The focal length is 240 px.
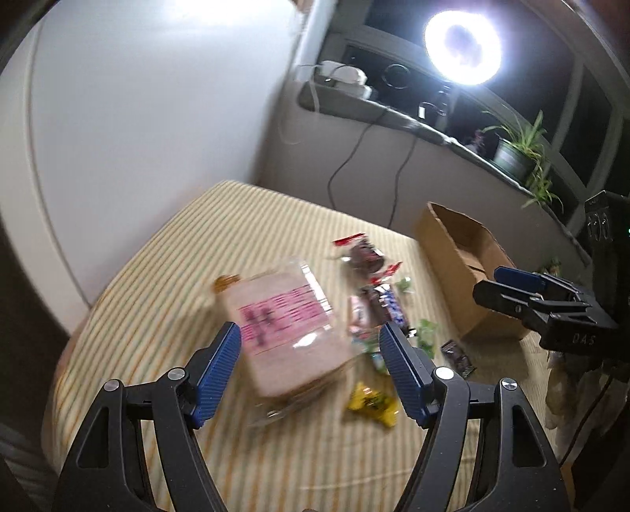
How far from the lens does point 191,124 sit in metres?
0.264

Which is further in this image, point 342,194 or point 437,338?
point 342,194

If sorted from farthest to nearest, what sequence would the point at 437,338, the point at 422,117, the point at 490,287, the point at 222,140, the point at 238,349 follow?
the point at 422,117, the point at 222,140, the point at 437,338, the point at 490,287, the point at 238,349

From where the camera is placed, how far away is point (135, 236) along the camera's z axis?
0.767 ft

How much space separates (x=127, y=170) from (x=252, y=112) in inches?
13.49

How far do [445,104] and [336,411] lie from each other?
839mm

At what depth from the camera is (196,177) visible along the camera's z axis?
340mm

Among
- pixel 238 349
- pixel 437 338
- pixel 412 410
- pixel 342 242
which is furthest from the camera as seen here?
pixel 342 242

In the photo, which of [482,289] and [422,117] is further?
[422,117]

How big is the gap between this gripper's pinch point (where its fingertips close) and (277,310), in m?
0.050

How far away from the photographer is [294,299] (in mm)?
183

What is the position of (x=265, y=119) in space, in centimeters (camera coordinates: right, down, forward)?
(-11.2, -35.4, 52.0)

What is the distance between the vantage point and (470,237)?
1.442 feet

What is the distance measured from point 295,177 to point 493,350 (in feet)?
2.084

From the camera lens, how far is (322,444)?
0.455ft

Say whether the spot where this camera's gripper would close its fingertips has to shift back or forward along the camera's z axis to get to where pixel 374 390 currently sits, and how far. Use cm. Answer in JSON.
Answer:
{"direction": "forward", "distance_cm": 4.5}

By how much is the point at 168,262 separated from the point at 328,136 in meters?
0.534

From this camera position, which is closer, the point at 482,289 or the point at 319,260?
the point at 482,289

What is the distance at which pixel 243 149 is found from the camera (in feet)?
1.568

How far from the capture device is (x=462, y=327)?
0.256m

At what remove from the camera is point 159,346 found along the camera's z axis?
0.524 ft

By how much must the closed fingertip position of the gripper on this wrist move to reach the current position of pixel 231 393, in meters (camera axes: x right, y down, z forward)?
(-0.058, 0.062, 0.022)

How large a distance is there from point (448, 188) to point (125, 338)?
0.783 m

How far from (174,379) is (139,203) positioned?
0.243m

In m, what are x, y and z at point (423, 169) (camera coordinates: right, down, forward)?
(0.318, -0.260, 0.596)

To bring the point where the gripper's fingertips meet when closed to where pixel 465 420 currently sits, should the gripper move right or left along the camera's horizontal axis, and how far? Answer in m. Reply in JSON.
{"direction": "right", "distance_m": 0.044}

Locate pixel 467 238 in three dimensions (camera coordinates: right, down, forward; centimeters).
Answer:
(33.5, -4.9, 44.0)
